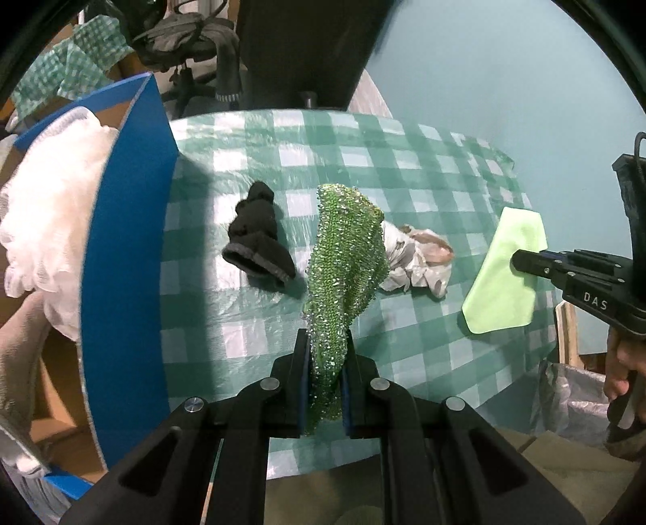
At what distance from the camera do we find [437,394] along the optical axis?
209 mm

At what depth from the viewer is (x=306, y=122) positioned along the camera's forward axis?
253 millimetres

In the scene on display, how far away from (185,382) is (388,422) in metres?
0.176

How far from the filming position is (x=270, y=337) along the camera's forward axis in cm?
19.2

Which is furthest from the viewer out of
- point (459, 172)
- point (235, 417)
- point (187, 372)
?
point (459, 172)

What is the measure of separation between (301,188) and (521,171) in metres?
0.419

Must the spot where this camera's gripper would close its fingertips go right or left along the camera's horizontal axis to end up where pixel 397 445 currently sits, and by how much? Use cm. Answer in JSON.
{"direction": "right", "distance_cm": 2.0}

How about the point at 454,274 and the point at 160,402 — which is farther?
the point at 454,274

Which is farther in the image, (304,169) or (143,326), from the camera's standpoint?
(304,169)

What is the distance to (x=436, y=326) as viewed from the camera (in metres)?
0.226

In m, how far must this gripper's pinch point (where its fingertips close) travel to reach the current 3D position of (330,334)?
0.045

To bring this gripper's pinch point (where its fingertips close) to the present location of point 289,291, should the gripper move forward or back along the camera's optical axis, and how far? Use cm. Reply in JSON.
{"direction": "forward", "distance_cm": 7.4}

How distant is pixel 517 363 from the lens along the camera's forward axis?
23.8 cm

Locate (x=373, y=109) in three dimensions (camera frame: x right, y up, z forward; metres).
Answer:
(0.198, 0.621, 0.785)

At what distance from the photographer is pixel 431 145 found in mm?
291

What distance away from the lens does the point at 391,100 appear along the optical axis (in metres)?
0.665

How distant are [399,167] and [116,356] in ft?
1.040

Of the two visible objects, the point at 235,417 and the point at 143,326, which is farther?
the point at 143,326

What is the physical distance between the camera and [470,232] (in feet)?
0.876

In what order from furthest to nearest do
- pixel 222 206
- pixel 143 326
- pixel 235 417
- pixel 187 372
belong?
pixel 222 206 → pixel 187 372 → pixel 143 326 → pixel 235 417

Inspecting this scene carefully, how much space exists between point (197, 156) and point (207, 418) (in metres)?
0.246

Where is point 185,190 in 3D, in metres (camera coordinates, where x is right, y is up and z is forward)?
(-0.133, 0.080, 0.206)

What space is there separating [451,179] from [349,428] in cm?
32.2

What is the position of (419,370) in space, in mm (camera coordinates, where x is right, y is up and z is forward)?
(94, -95, 211)

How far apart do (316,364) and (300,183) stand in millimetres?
188

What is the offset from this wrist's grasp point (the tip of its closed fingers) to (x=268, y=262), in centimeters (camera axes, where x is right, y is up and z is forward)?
(-3.6, 4.1, 3.6)

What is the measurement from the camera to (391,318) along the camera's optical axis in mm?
218
